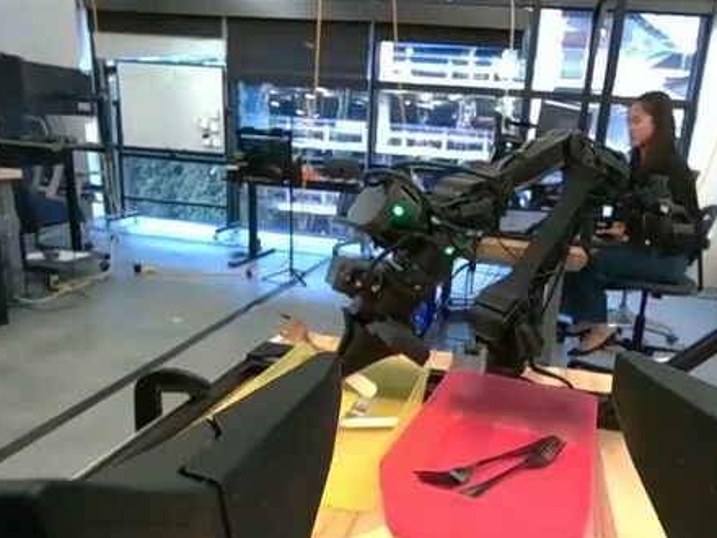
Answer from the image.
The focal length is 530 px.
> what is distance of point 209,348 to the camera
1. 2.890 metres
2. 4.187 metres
1
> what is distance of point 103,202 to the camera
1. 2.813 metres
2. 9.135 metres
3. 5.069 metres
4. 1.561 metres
3
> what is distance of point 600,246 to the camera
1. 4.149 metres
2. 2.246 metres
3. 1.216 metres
2
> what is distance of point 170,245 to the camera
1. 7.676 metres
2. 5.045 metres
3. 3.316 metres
2
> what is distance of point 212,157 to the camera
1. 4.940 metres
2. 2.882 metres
1
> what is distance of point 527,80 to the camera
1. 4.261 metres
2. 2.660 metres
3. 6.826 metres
1
